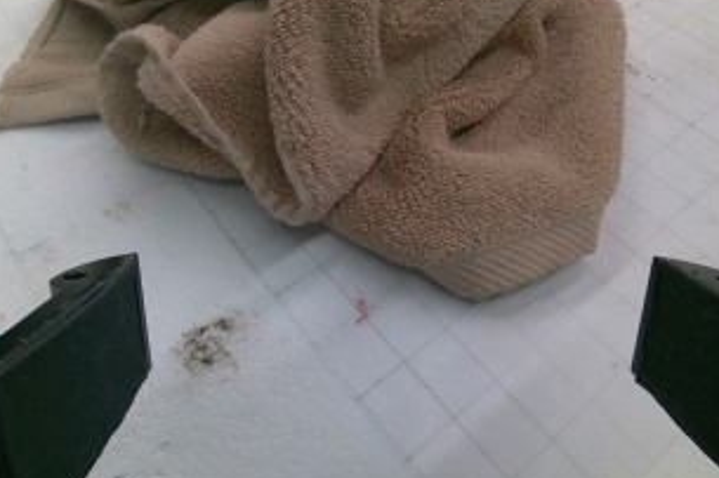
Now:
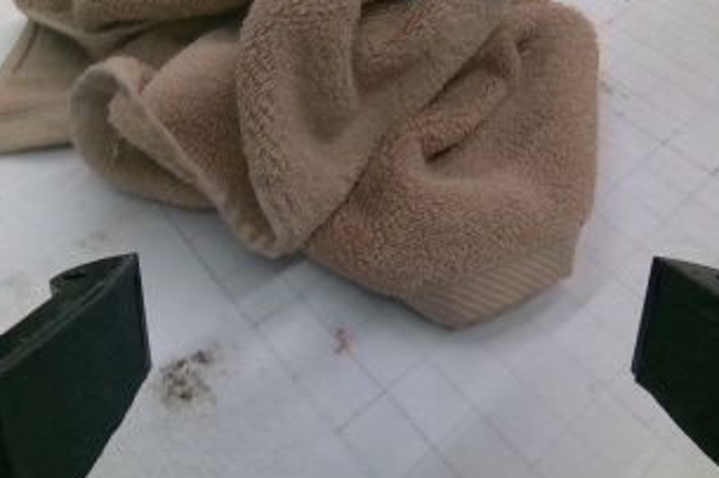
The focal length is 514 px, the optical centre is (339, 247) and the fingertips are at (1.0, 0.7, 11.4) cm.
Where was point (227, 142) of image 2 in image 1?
[253, 111]
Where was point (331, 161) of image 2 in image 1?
[355, 131]
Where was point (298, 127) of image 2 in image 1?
[324, 95]
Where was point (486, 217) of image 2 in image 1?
[511, 190]
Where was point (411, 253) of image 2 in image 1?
[434, 223]
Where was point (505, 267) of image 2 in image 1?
[529, 240]
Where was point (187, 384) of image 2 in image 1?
[209, 350]
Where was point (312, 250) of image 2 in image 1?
[335, 221]
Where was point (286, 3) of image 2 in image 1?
out of view
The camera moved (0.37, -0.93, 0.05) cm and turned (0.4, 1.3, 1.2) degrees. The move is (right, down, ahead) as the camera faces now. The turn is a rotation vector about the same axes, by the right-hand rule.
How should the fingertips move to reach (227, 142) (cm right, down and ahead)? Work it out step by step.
Match in image 1: (253, 111)
Lens distortion: small
Corrected for the turn = (253, 111) rotated by (-0.4, -1.3, -1.2) degrees = (238, 116)
Parallax in y = 116 - 142 = -26 px
Pixels from centre = 116 - 247 = -131 px
Depth = (focal length * move down - pixels from centre * move ahead) / parallax = (514 * (-0.93) - (-131) * 0.05) / (-26) = (-478.02 - (-6.55)) / (-26) = -471.47 / (-26) = 18.1 cm
Right of the camera = (x - centre x) * depth / focal length = (227 - 339) * 18.1 / 514 = -3.9 cm
Down from the camera = (y - centre y) * depth / focal length = (142 - 247) * 18.1 / 514 = -3.7 cm
Offset = (right, down, depth) - fingertips = (-3.9, -3.7, 18.1) - (1.0, 0.7, 11.4) = (-4.9, -4.4, 6.7) cm
Would closing now pinch that exact spot? no
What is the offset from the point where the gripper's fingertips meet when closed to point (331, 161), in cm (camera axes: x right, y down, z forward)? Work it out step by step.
Match in image 1: (355, 131)
Lens distortion: small
Corrected for the turn = (355, 131) rotated by (-0.4, -1.3, -1.2) degrees = (341, 135)
Parallax in y = 135 - 161 = -26 px
Pixels from centre = 135 - 247 = -112 px
Depth = (focal length * move down - pixels from centre * move ahead) / parallax = (514 * (-0.93) - (-112) * 0.05) / (-26) = (-478.02 - (-5.6)) / (-26) = -472.42 / (-26) = 18.2 cm
Right of the camera = (x - centre x) * depth / focal length = (331 - 339) * 18.2 / 514 = -0.3 cm
Down from the camera = (y - centre y) * depth / focal length = (161 - 247) * 18.2 / 514 = -3.0 cm
Offset = (right, down, depth) - fingertips = (-0.3, -3.0, 18.2) - (1.0, 0.7, 11.4) = (-1.3, -3.7, 6.8) cm
Would closing now pinch that exact spot? no
